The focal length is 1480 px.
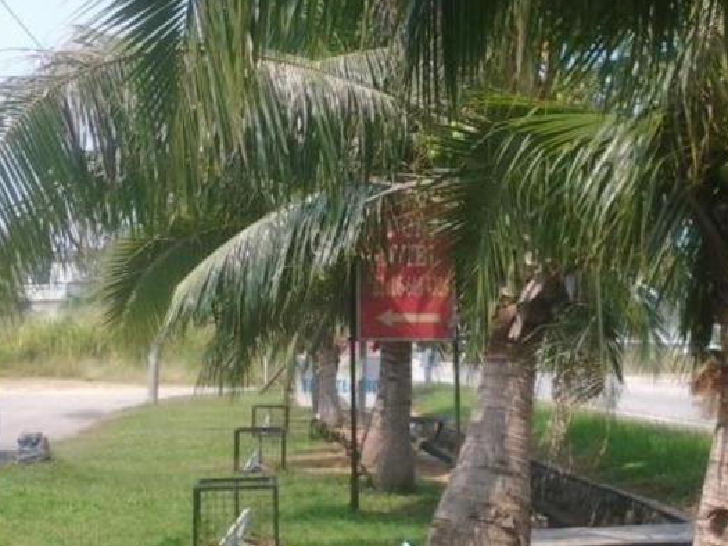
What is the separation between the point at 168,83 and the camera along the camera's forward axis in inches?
173

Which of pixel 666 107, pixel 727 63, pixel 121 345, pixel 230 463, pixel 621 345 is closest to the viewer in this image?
pixel 727 63

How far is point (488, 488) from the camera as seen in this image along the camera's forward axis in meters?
9.79

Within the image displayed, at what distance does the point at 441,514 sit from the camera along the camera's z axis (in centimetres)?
997

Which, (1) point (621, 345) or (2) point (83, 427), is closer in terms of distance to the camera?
(1) point (621, 345)

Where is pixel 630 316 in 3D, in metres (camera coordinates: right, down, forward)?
(1.62, 0.27, 8.98)

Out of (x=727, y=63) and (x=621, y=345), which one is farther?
(x=621, y=345)

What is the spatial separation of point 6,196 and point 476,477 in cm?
438

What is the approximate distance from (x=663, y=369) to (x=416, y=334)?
2.28 m

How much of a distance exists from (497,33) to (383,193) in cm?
603

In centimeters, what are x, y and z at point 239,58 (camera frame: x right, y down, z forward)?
(-33, -58, 400)

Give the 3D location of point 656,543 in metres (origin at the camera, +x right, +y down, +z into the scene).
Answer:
(2.26, 2.10, 11.41)

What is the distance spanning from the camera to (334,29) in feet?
14.7

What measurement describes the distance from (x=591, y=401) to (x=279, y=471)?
6.70m

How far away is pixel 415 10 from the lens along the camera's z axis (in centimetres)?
389

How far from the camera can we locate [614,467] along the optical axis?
17887mm

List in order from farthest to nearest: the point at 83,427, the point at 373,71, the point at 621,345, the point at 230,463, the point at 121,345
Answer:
the point at 83,427, the point at 230,463, the point at 121,345, the point at 621,345, the point at 373,71

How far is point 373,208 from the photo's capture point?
34.9ft

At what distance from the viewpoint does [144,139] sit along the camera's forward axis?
17.0ft

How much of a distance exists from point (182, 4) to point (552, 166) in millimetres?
2392

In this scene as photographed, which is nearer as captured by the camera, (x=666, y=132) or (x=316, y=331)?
(x=666, y=132)

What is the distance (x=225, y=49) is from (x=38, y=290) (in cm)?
369

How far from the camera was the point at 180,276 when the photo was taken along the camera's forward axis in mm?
14903
